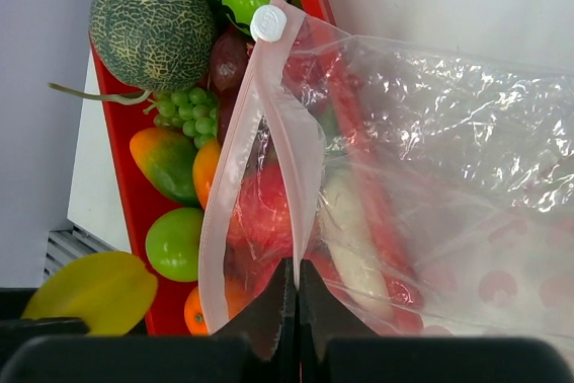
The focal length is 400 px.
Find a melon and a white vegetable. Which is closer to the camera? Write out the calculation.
Melon: at (152, 29), depth ≈ 34.8 cm
White vegetable: at (343, 226), depth ≈ 31.3 cm
Compare the depths: 31.3 < 34.8
Closer: white vegetable
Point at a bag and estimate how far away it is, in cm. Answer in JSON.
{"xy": [444, 185], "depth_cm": 31.3}
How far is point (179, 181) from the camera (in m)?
0.420
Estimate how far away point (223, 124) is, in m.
0.386
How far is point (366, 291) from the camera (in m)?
0.307
